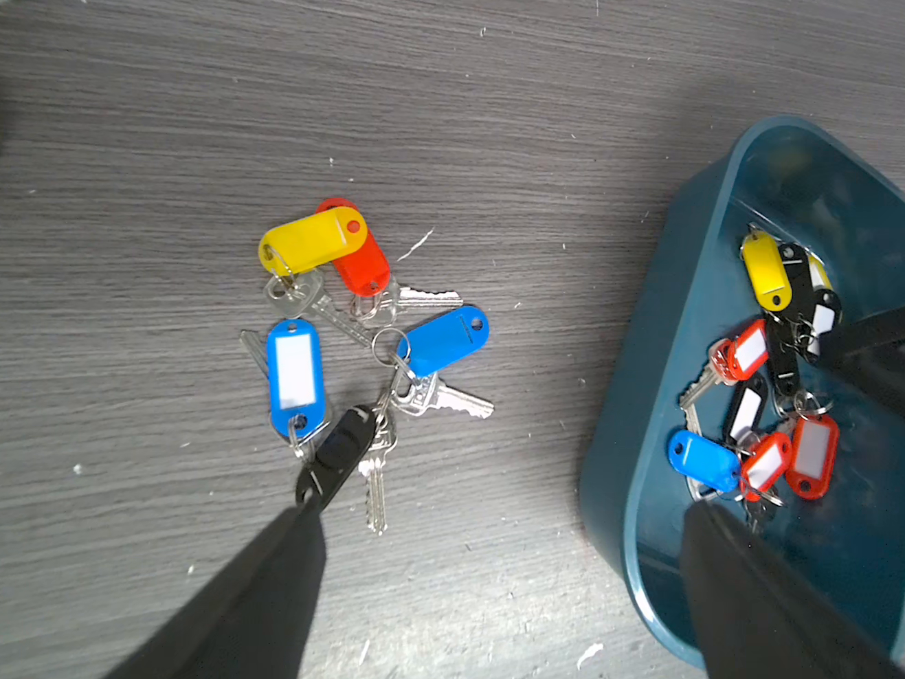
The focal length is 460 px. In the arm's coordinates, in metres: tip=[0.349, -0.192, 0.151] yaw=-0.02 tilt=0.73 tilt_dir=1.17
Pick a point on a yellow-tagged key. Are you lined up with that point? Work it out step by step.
Yellow-tagged key: at (328, 235)
Going straight down, the gripper lands at: (402, 443)
Gap right in the image ≈ -0.039 m
Gap up in the image ≈ 0.089 m
Image right, in the arm's axes = (cos(yaw), sin(yaw)) = (cos(-0.02), sin(-0.02)) = (1.000, -0.020)
Image up, in the arm's axes = (-sin(yaw), cos(yaw)) = (0.020, 1.000)
Move = gap right * image right + gap up * image up = -0.039 * (1.000, -0.020) + 0.089 * (0.020, 1.000) = (-0.037, 0.090) m
New position = tip + move = (0.349, -0.192) + (-0.037, 0.090) = (0.312, -0.102) m
Distance to move = sqrt((-0.037)^2 + 0.090^2) = 0.097 m
Lined up (within 0.02 m)? 0.097 >= 0.02, so no
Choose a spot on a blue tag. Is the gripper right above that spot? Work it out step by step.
Blue tag: at (448, 338)
Going straight down, the gripper lands at: (402, 443)
Gap right in the image ≈ 0.020 m
Gap up in the image ≈ 0.046 m
Image right, in the arm's axes = (cos(yaw), sin(yaw)) = (cos(-0.02), sin(-0.02)) = (1.000, -0.020)
Image up, in the arm's axes = (-sin(yaw), cos(yaw)) = (0.020, 1.000)
Move = gap right * image right + gap up * image up = 0.020 * (1.000, -0.020) + 0.046 * (0.020, 1.000) = (0.021, 0.046) m
New position = tip + move = (0.349, -0.192) + (0.021, 0.046) = (0.370, -0.146) m
Distance to move = sqrt(0.021^2 + 0.046^2) = 0.051 m
Lined up (within 0.02 m)? 0.051 >= 0.02, so no
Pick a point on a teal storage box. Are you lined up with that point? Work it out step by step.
Teal storage box: at (791, 183)
Going straight down, the gripper lands at: (402, 443)
Gap right in the image ≈ 0.216 m
Gap up in the image ≈ 0.133 m
Image right, in the arm's axes = (cos(yaw), sin(yaw)) = (cos(-0.02), sin(-0.02)) = (1.000, -0.020)
Image up, in the arm's axes = (-sin(yaw), cos(yaw)) = (0.020, 1.000)
Move = gap right * image right + gap up * image up = 0.216 * (1.000, -0.020) + 0.133 * (0.020, 1.000) = (0.219, 0.129) m
New position = tip + move = (0.349, -0.192) + (0.219, 0.129) = (0.568, -0.063) m
Distance to move = sqrt(0.219^2 + 0.129^2) = 0.254 m
Lined up (within 0.02 m)? 0.254 >= 0.02, so no
